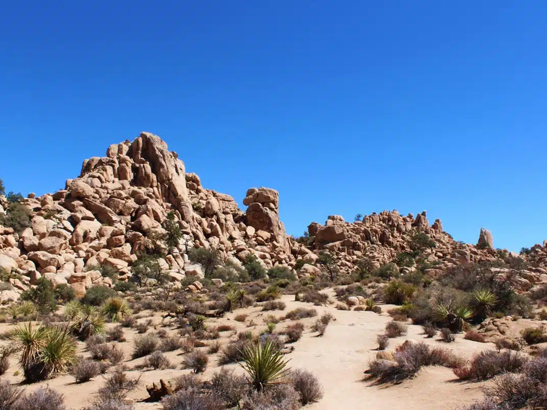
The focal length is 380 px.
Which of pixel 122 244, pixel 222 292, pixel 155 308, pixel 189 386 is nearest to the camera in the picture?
pixel 189 386

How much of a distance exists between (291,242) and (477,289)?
135 ft

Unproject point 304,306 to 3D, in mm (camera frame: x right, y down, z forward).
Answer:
(1888, 6182, 23016)

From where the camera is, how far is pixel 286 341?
1531 cm

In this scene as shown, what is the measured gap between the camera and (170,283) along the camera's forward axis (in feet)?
114

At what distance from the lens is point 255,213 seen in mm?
59667

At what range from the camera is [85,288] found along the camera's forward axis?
29451mm

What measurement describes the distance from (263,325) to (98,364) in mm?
8791

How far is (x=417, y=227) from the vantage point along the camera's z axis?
75351 millimetres

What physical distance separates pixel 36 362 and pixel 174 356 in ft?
14.6

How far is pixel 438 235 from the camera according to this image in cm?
7292

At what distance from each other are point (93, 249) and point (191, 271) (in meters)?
10.2

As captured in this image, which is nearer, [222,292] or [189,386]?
[189,386]

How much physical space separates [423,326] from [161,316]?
1373 cm

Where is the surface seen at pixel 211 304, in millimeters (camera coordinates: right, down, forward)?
(-3842, 6190, 23511)

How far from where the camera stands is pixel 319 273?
45.7 meters

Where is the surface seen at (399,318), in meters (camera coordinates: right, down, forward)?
(6.29, 5.70, 19.13)

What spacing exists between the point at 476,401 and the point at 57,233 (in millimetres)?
39289

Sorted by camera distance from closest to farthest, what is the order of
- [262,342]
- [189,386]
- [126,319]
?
1. [189,386]
2. [262,342]
3. [126,319]

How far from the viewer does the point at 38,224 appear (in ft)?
123

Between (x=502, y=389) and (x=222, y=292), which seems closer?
(x=502, y=389)

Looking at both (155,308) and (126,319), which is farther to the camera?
(155,308)

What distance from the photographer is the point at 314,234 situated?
6611 cm
